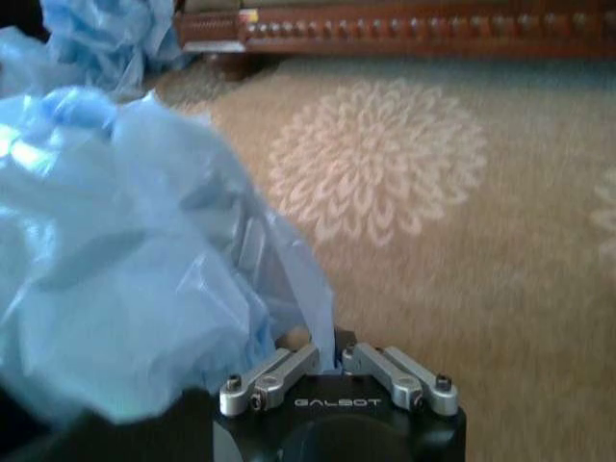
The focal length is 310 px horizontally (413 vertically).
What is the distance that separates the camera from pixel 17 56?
3.261 ft

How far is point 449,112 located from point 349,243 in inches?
13.95

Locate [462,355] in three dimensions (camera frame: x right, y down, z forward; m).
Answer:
(0.185, 0.109, 0.381)

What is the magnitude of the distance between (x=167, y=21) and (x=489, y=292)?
3.784 ft

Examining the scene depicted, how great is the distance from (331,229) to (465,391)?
0.274 m

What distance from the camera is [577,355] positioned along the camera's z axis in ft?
1.170

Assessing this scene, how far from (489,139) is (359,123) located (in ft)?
0.877

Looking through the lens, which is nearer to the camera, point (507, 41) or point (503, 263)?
point (503, 263)

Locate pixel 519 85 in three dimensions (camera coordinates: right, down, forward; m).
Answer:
(0.458, -0.250, 0.683)

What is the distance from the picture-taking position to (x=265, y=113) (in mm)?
833

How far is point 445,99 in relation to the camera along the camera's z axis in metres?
0.708

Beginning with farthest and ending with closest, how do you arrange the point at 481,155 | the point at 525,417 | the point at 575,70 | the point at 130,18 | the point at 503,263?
the point at 130,18, the point at 575,70, the point at 481,155, the point at 503,263, the point at 525,417

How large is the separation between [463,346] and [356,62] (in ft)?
2.298

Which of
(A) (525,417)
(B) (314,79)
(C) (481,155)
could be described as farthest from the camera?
(B) (314,79)

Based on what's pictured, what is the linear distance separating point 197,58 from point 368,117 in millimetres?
769

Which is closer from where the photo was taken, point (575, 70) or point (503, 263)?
point (503, 263)

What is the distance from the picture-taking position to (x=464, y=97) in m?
0.699

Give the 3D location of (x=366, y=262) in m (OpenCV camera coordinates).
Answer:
(0.086, 0.030, 0.490)

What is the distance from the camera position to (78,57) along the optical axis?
104.6cm

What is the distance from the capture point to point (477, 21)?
59.5 cm

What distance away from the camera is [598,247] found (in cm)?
42.8

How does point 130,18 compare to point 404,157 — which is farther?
point 130,18

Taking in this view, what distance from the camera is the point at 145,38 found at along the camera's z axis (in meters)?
1.051
